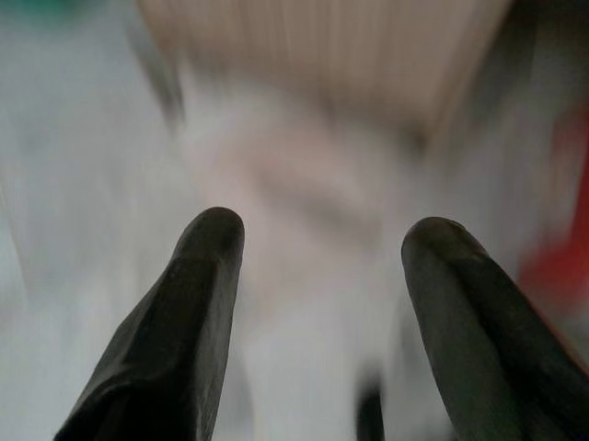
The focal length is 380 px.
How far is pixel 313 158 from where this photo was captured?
2.448 ft

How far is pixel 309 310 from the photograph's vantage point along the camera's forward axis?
0.586 m

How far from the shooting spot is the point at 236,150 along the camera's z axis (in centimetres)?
75.3

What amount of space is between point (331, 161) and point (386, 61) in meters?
0.239

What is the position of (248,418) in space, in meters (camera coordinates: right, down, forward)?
(-0.067, 0.283, 0.534)

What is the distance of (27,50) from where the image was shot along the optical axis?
0.900 meters

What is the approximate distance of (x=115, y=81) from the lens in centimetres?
83.7

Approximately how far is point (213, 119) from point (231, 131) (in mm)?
50

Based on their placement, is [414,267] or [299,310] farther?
[299,310]

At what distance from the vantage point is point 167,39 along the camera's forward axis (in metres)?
0.759

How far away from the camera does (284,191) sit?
0.717 metres

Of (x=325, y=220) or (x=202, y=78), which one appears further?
(x=202, y=78)

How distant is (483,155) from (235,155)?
512 mm

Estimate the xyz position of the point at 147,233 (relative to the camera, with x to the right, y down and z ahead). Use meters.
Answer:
(-0.269, 0.024, 0.680)

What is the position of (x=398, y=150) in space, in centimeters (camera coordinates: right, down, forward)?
(20.8, -14.4, 76.3)

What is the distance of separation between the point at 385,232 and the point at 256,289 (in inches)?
9.88

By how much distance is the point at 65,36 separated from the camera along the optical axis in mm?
911

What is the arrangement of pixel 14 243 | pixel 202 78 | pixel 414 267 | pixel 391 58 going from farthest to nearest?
pixel 202 78 > pixel 14 243 > pixel 391 58 > pixel 414 267

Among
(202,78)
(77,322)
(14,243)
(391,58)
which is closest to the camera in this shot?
(391,58)

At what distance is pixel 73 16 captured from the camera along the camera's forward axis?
3.047 feet

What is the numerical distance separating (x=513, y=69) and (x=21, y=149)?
1.083 meters

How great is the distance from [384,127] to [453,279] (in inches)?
29.46
